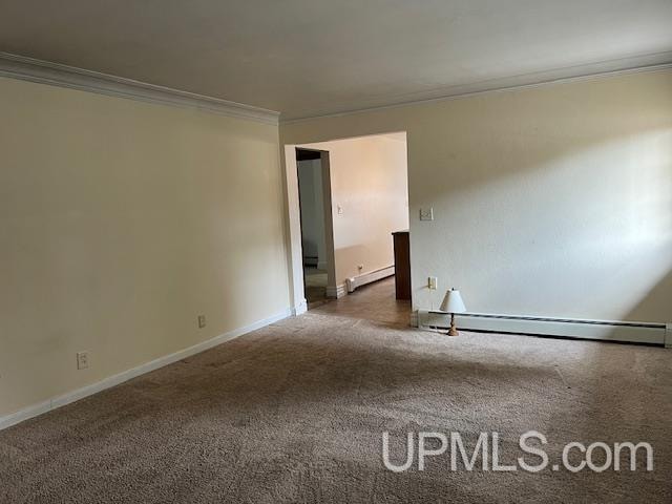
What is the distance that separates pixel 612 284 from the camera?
3984 millimetres

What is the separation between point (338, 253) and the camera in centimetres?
647

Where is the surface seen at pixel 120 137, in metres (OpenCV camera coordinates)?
(-1.61, -0.86, 3.56)

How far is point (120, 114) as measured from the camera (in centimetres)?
356

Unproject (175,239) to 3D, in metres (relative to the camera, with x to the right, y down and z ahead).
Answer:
(-1.36, -0.10, 4.04)

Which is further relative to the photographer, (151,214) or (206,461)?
(151,214)

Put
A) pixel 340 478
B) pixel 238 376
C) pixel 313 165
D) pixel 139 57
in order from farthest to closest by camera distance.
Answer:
pixel 313 165, pixel 238 376, pixel 139 57, pixel 340 478

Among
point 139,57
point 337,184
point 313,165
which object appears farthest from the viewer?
point 313,165

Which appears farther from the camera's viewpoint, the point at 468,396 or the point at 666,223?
the point at 666,223

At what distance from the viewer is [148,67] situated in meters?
3.20

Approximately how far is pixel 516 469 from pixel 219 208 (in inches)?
130

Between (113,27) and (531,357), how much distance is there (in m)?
3.57

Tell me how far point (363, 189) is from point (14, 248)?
4947mm

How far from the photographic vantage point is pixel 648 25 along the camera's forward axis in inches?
113

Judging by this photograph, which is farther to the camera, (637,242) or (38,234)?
(637,242)

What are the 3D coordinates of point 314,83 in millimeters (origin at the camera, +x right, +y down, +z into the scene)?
(-173, -1354, 3834)

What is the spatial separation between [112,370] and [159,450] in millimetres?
1218

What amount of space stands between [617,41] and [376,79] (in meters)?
1.67

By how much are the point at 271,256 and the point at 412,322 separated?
1.65 m

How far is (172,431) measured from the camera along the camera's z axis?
2.79 meters

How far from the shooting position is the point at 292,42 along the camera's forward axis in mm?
2807

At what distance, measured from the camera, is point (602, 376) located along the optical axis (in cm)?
329

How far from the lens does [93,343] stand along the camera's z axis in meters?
3.41
